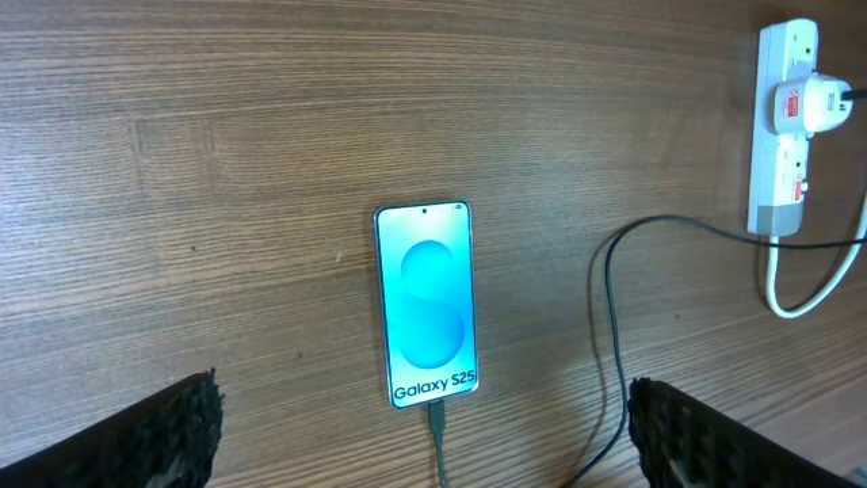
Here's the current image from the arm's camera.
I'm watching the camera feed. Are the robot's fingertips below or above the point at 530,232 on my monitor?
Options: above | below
below
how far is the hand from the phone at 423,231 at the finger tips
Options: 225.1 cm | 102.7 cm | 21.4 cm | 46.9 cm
21.4 cm
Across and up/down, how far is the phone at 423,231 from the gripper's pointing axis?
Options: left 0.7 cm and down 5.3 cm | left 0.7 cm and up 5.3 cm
left 0.7 cm and down 5.3 cm
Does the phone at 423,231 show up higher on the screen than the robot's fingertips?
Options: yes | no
yes
